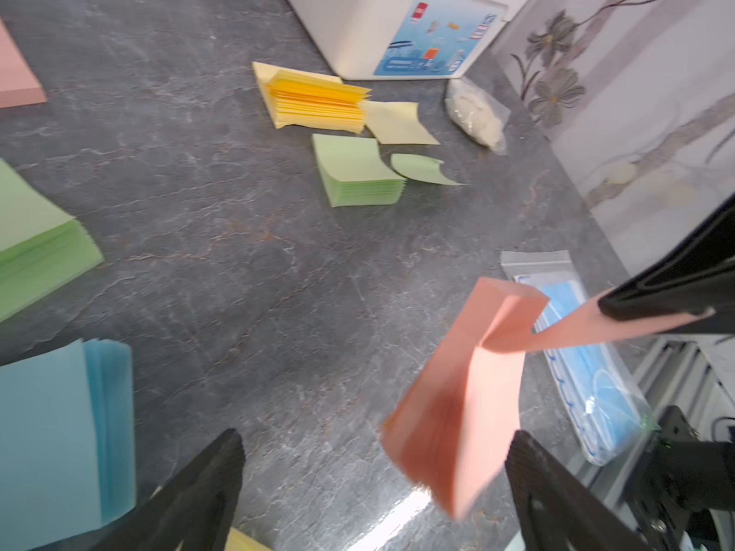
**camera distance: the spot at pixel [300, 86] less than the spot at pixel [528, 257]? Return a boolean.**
True

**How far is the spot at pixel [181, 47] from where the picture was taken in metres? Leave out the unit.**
0.282

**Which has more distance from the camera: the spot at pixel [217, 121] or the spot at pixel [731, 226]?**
spot at pixel [217, 121]

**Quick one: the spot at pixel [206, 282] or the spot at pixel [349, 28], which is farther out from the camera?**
spot at pixel [349, 28]

